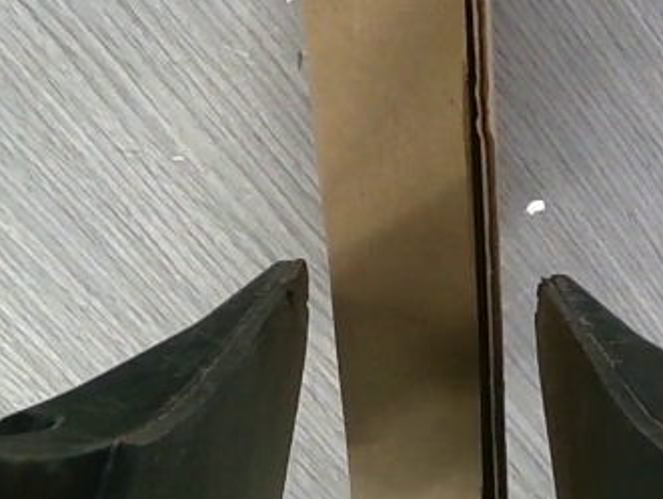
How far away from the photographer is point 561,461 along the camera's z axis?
0.389ft

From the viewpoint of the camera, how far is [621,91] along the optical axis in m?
0.186

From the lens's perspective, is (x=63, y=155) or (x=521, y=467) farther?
(x=521, y=467)

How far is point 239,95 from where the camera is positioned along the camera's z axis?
0.195 metres

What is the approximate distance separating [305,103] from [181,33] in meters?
0.034

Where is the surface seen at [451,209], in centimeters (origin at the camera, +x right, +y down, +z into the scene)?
(1.8, -0.6, 11.4)

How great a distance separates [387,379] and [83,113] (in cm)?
11.6

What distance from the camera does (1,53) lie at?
0.646 ft

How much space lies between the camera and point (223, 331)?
11.1 cm

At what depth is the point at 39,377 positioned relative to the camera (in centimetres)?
22.8

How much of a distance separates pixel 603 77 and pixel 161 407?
5.65 inches

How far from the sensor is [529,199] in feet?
0.650

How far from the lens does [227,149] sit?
0.658 feet

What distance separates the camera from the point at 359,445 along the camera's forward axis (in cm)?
13.1

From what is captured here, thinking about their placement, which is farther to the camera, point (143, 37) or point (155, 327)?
point (155, 327)

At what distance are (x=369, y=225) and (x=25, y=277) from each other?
5.16 inches

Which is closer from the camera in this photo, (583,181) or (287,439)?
(287,439)

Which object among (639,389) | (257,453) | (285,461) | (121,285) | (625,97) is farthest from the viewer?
(121,285)

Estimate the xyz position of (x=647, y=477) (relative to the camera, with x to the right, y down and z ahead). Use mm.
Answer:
(30, 22, 72)

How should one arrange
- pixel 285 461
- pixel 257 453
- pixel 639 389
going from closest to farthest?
pixel 639 389 → pixel 257 453 → pixel 285 461

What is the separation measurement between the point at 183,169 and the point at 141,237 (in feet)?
0.072

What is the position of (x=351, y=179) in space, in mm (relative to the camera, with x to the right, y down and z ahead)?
(3, -11, 119)

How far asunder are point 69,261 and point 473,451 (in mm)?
130
